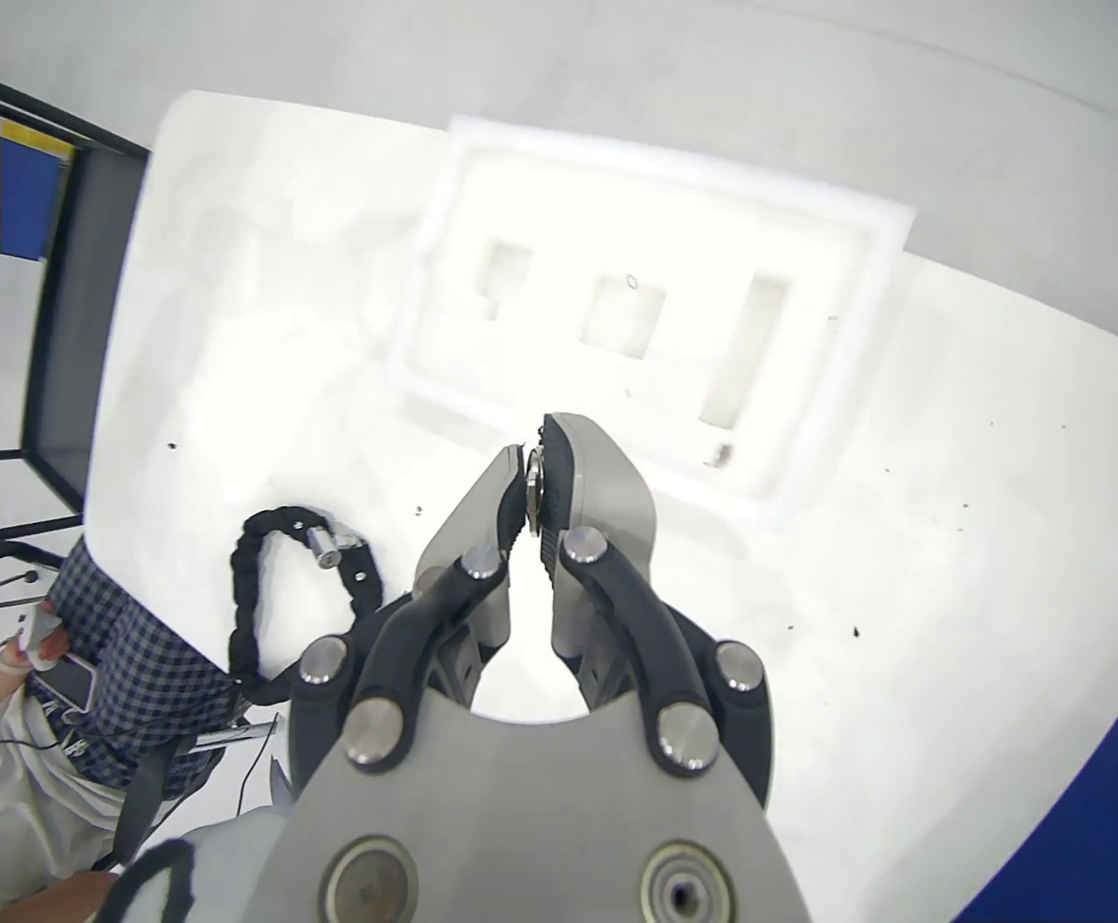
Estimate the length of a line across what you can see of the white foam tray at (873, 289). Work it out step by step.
Physical size ≈ 31.5 cm
Edges: (419, 240), (855, 374)
Size in pixels = √((855 - 419)² + (374 - 240)²) = 456 px
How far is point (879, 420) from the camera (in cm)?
27.0
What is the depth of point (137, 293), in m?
0.463
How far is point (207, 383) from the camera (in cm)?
43.6
